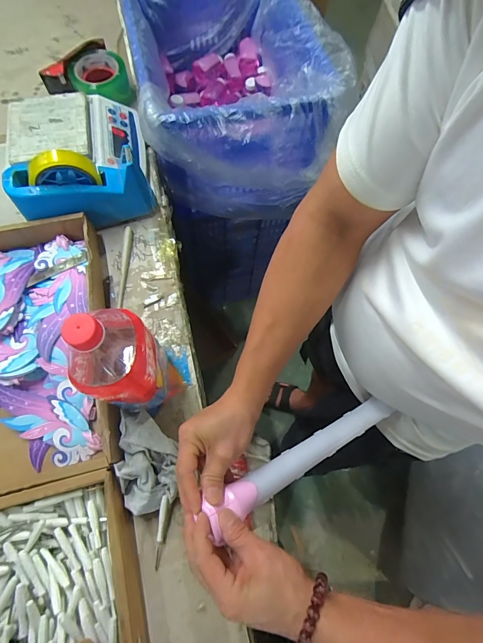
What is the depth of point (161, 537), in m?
0.407
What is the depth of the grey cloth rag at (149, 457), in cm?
42.9
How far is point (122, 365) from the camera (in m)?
0.342
